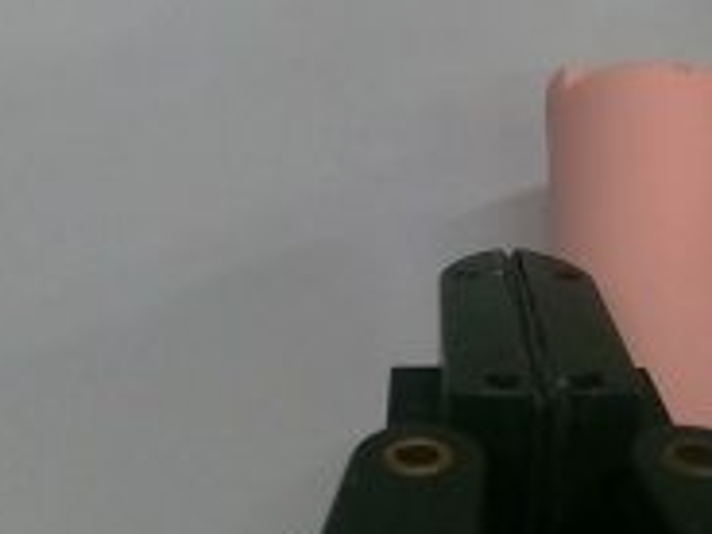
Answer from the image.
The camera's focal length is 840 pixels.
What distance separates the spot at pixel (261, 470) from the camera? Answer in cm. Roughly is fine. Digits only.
13
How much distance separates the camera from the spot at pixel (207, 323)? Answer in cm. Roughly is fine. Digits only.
14
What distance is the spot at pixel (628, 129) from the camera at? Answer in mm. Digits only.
98
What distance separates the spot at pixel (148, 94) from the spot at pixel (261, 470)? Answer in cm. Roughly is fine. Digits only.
8
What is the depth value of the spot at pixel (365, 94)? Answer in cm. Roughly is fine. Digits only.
16
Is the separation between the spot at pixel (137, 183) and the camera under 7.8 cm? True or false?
False.
